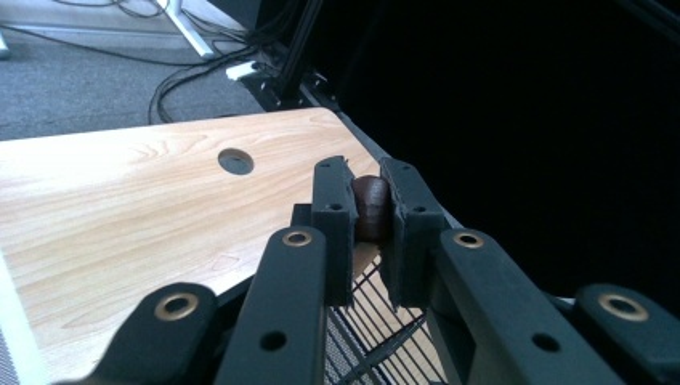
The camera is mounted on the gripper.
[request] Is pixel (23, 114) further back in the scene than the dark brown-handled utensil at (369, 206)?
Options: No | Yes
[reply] Yes
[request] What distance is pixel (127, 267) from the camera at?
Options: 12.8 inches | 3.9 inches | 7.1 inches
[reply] 12.8 inches
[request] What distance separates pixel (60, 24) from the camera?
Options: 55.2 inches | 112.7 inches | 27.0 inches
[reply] 55.2 inches
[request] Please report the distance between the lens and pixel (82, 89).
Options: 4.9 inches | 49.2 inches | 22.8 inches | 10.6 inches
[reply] 49.2 inches
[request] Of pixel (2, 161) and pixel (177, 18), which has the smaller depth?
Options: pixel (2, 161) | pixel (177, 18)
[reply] pixel (2, 161)
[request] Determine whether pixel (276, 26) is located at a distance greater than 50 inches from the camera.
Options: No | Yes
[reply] Yes
